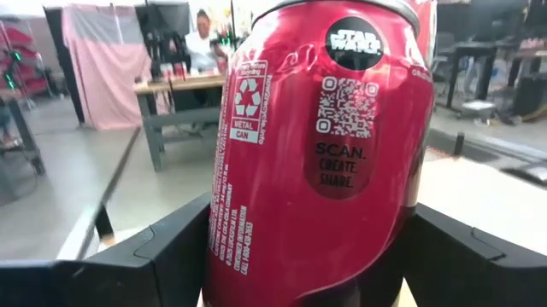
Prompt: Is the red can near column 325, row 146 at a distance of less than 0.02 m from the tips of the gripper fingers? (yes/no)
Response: no

